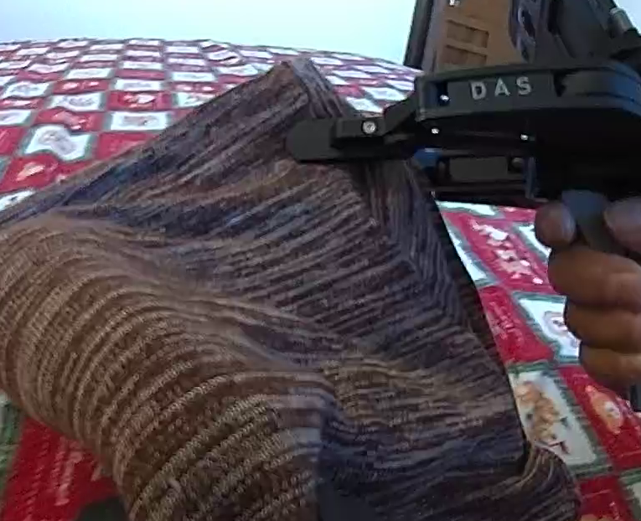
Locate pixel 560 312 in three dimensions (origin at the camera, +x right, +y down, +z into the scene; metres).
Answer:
(0.220, 0.039, 0.426)

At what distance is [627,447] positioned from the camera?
292 millimetres

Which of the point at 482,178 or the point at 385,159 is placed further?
the point at 482,178

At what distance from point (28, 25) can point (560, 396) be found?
236.2 cm

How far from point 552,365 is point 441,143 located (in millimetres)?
239

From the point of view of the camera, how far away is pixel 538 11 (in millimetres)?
190

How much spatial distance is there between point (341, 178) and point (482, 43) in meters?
2.65

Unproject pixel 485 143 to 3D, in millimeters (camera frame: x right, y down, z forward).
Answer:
(62, -44, 180)

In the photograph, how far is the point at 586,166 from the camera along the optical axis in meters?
0.17

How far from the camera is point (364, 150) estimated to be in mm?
205

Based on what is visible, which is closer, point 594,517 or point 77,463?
point 77,463

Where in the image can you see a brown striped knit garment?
(207, 327)

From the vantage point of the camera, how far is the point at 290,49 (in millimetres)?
1460

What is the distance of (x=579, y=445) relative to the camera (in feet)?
0.94

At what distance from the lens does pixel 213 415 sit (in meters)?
0.09

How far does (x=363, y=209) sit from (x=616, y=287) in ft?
0.34

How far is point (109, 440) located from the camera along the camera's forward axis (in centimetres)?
9.4

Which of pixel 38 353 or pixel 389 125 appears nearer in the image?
pixel 38 353
